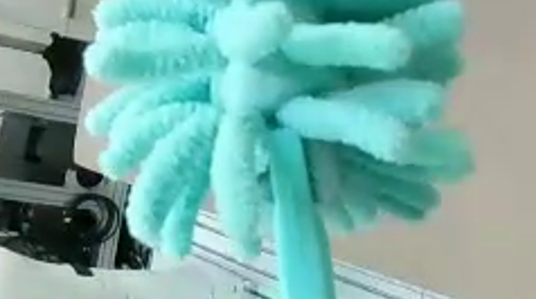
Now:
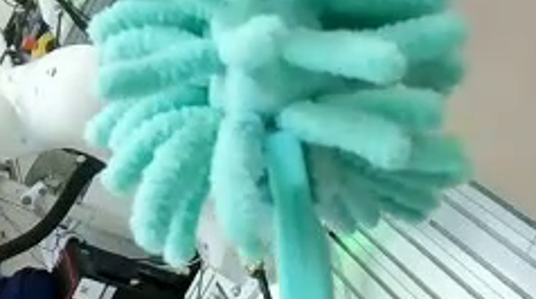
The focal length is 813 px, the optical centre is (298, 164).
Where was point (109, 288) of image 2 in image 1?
out of view
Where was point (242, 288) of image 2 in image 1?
out of view
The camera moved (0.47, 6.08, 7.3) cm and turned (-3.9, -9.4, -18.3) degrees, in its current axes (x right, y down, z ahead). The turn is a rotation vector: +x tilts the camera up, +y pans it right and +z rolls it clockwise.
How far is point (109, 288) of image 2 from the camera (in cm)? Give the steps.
In image 1: out of view, so can't triangulate
Estimated depth ≈ 229.9 cm
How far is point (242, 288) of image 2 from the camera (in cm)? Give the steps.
In image 1: out of view, so can't triangulate
Estimated depth ≈ 106.0 cm
